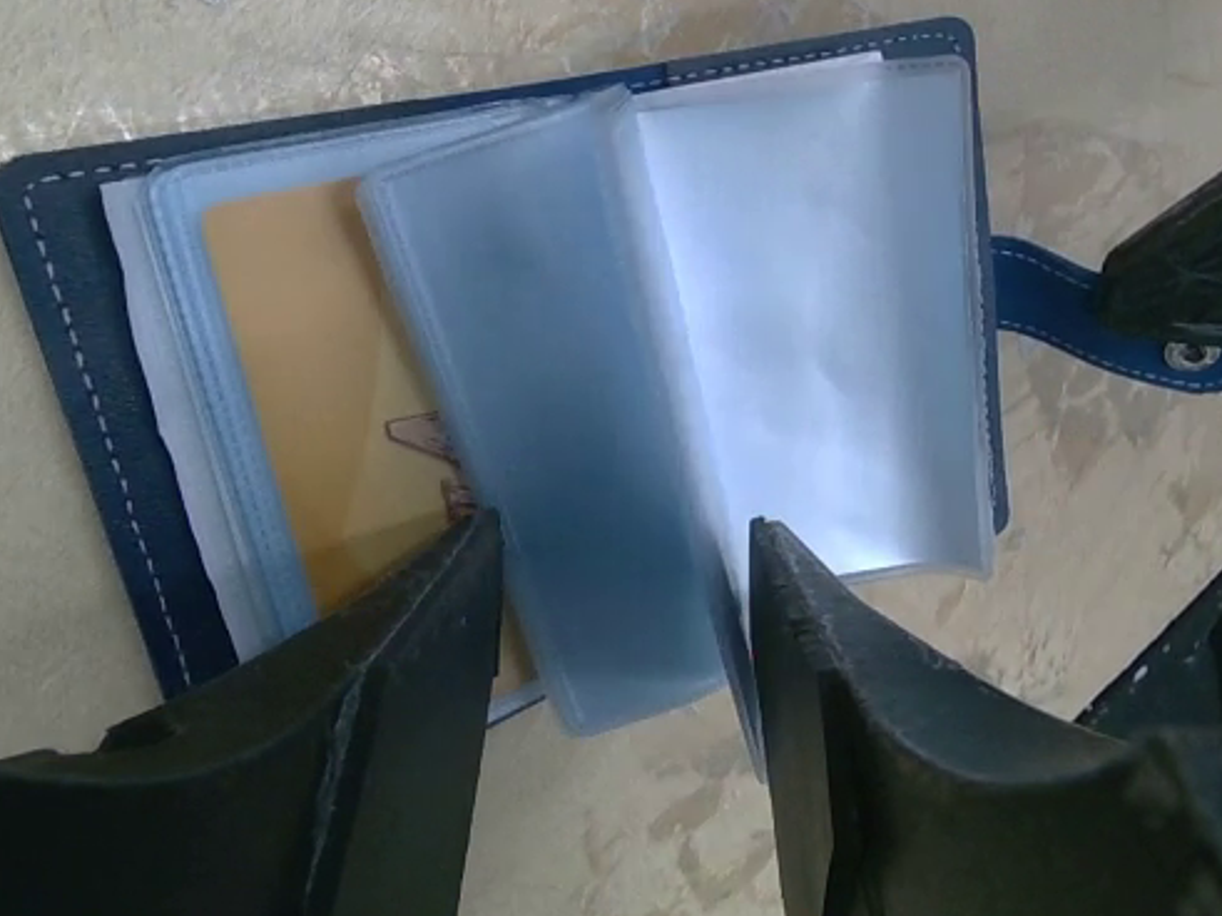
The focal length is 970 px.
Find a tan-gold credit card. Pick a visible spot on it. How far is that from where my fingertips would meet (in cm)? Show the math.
Where the fingertips would meet: pixel (621, 539), depth ≈ 14.8 cm
Tan-gold credit card: pixel (357, 451), depth ≈ 14.4 cm
Ahead = object depth - fingertip depth = 14.4 - 14.8 = -0.4 cm
Right of the fingertips ≈ -3.9 cm
Down from the fingertips ≈ -1.4 cm
Total distance = √(ahead² + right² + down²) = √((-0.4)² + (-3.9)² + (-1.4)²) = 4.2 cm
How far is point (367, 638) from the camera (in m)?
0.095
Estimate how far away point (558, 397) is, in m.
0.153
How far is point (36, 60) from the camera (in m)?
0.121
